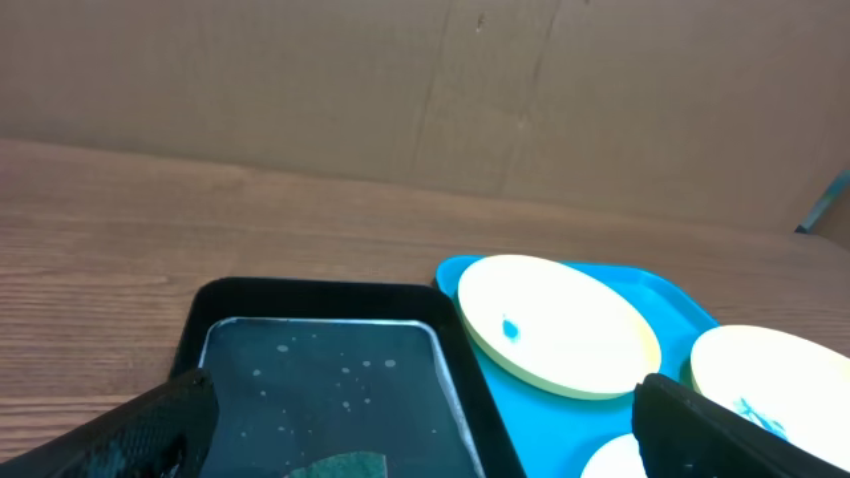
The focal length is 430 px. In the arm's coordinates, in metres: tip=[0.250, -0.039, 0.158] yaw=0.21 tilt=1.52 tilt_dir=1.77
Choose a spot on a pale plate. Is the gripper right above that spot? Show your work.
Pale plate: at (553, 324)
Going straight down, the gripper lands: below the image
Offset right in the image ≈ 0.162 m
Offset up in the image ≈ 0.252 m
Image right, in the arm's axes = (cos(yaw), sin(yaw)) = (cos(0.21), sin(0.21)) = (0.978, 0.208)
Image up, in the arm's axes = (-sin(yaw), cos(yaw)) = (-0.208, 0.978)
Move = offset right × image right + offset up × image up = 0.162 × (0.978, 0.208) + 0.252 × (-0.208, 0.978) = (0.106, 0.280) m
Target = tip + move = (0.250, -0.039) + (0.106, 0.280) = (0.356, 0.241) m
Distance to move = √(0.106² + 0.280²) = 0.299 m
Lined up (within 0.02 m)? 0.299 ≥ 0.02, so no
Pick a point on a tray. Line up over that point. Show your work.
Tray: at (559, 426)
Going straight down, the gripper lands: below the image
Offset right in the image ≈ 0.138 m
Offset up in the image ≈ 0.137 m
Image right, in the arm's axes = (cos(yaw), sin(yaw)) = (cos(0.21), sin(0.21)) = (0.978, 0.208)
Image up, in the arm's axes = (-sin(yaw), cos(yaw)) = (-0.208, 0.978)
Move = offset right × image right + offset up × image up = 0.138 × (0.978, 0.208) + 0.137 × (-0.208, 0.978) = (0.106, 0.163) m
Target = tip + move = (0.250, -0.039) + (0.106, 0.163) = (0.356, 0.124) m
Distance to move = √(0.106² + 0.163²) = 0.194 m
Lined up before moving (within 0.02 m)? 0.194 ≥ 0.02, so no
